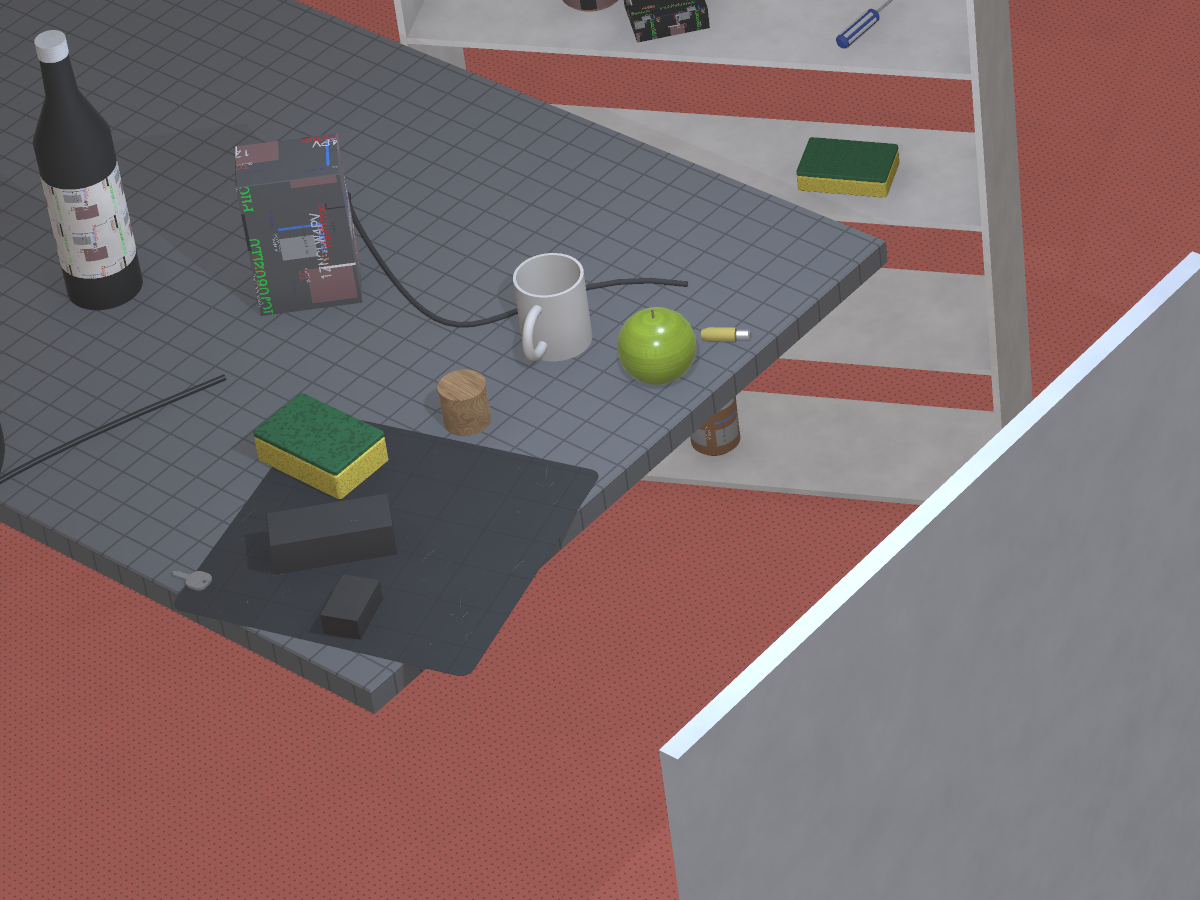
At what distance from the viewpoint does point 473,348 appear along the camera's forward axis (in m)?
4.48

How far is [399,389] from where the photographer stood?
444.9 centimetres

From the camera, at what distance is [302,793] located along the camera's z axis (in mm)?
5379

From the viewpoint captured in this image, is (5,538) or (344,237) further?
(5,538)

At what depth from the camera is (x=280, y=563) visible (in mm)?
4255

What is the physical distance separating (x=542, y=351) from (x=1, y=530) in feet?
5.04

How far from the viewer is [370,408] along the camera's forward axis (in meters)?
4.43

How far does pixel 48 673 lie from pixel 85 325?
1.09 metres

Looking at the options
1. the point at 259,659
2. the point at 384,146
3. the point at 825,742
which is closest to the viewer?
the point at 825,742

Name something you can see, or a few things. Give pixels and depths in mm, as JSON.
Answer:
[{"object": "cylinder", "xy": [464, 402], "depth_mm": 4359}, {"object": "bottle", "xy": [83, 187], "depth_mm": 4496}]

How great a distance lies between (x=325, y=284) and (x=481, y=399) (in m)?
0.26

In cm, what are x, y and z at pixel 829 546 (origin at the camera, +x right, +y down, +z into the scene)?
(27.6, 11.6, 560.7)

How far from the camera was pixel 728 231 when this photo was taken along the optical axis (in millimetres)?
4581

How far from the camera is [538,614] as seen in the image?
5.57 meters

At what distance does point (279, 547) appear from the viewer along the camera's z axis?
424.3 cm

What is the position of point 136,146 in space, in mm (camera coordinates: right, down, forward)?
(-478, -313, 4796)

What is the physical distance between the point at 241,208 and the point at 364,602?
0.48 meters

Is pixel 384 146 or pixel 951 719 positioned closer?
pixel 951 719
